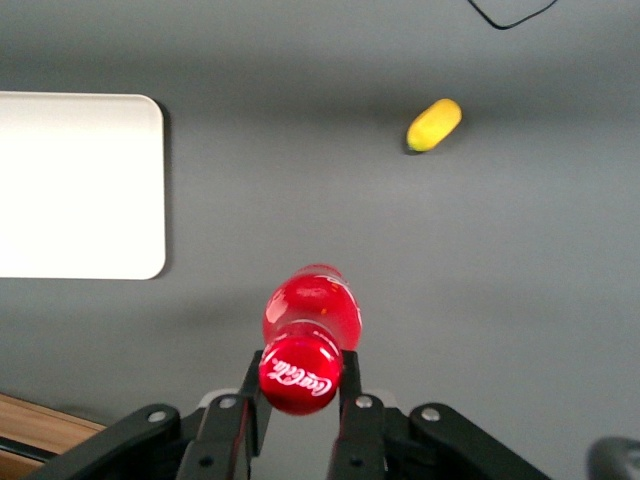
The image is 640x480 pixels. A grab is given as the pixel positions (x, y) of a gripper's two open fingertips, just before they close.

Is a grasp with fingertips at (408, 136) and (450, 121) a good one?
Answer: No

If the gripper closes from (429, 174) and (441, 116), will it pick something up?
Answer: No

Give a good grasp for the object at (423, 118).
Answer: [[415, 110], [446, 143]]

